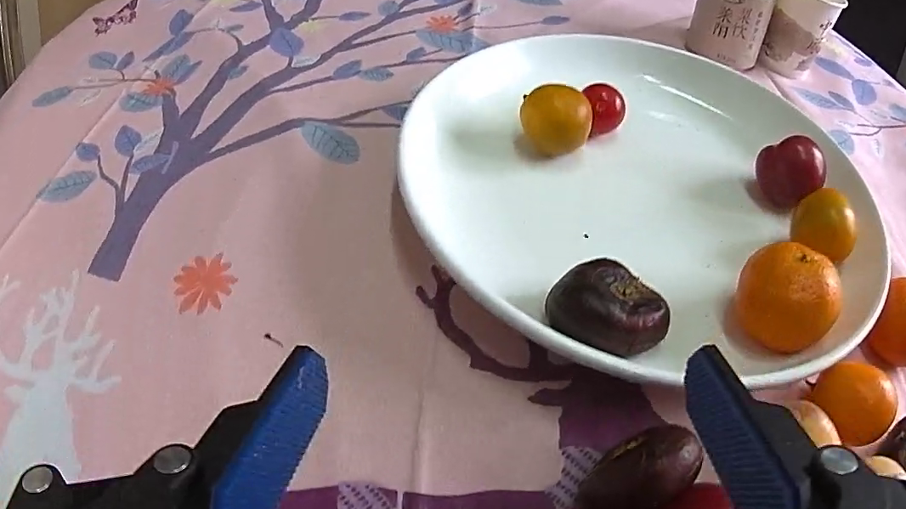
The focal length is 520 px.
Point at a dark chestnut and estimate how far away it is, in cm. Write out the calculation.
Location: (598, 303)
Endpoints: (557, 281), (665, 335)
Size in pixels = √((665 - 557)² + (335 - 281)²) = 121 px
Actual size ≈ 4.5 cm
Distance from the camera = focal length × actual size / size in pixels = 520 × 4.5 / 121 = 19.3 cm
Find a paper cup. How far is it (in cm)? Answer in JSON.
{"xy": [806, 12], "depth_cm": 35.8}
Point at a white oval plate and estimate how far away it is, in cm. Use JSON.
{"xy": [660, 196], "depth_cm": 26.8}
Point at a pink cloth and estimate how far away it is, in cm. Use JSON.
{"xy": [178, 204], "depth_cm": 23.8}
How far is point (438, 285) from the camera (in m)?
0.219
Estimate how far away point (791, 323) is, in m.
0.178
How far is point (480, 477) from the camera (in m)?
0.164
